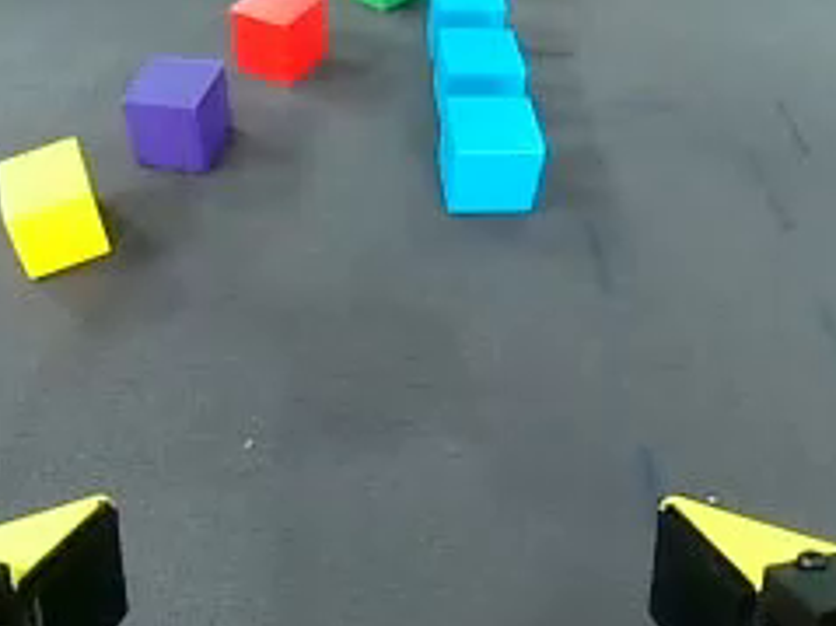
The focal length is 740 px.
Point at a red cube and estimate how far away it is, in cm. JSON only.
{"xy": [278, 22], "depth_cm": 28.2}
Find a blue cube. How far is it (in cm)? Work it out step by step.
Pixel: (487, 134)
Edge pixels: (493, 96), (493, 211)
Apparent size = 211 - 96 = 115 px
Actual size ≈ 4.0 cm
Distance = focal length * actual size / apparent size = 740 * 4.0 / 115 = 25.7 cm
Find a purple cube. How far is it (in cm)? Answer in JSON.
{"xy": [176, 99], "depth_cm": 24.4}
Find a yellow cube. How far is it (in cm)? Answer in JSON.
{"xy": [47, 197], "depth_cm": 21.0}
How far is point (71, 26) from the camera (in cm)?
33.3
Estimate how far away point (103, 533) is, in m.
0.096
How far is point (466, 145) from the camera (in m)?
0.238
